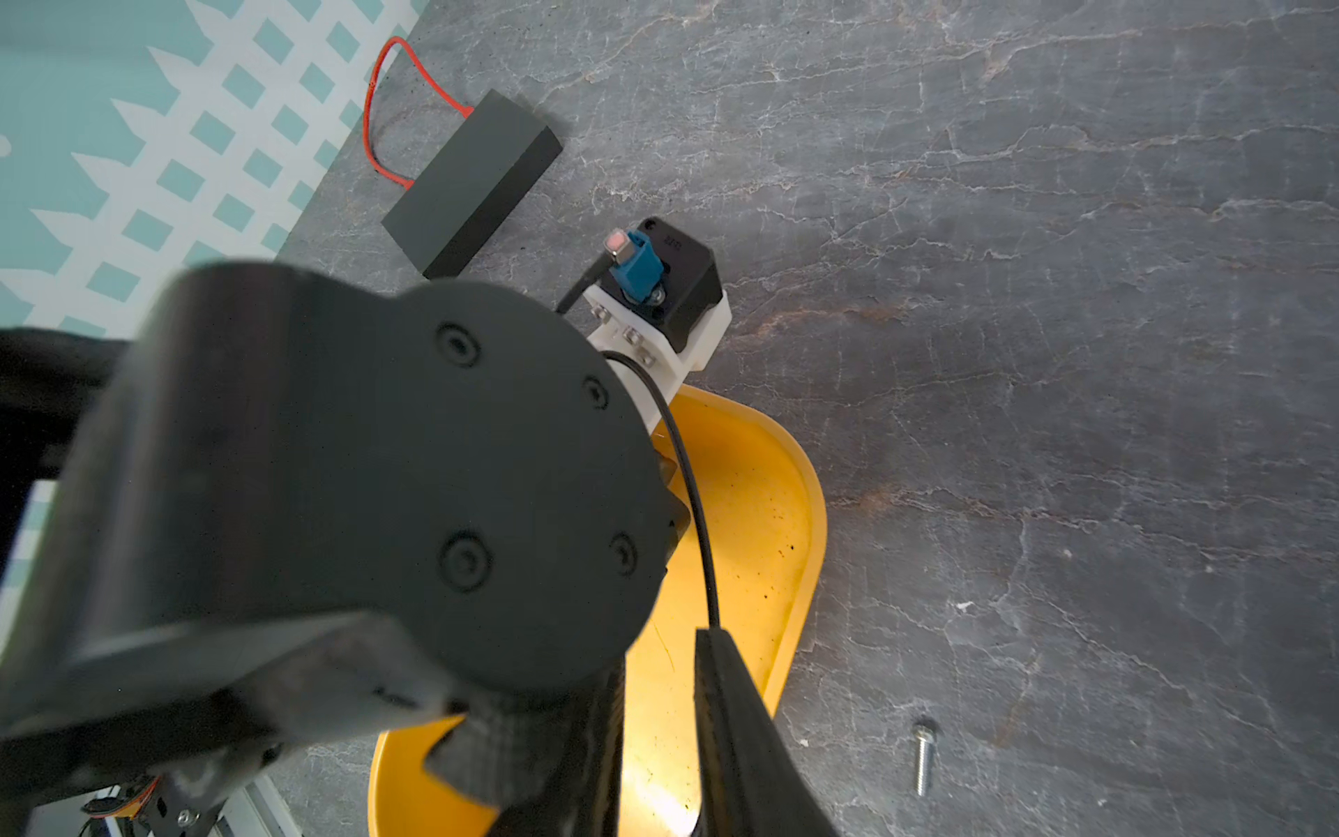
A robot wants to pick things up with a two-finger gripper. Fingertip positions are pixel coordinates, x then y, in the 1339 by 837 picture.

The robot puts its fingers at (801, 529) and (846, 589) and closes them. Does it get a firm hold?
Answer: Yes

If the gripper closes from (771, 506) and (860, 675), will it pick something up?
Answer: Yes

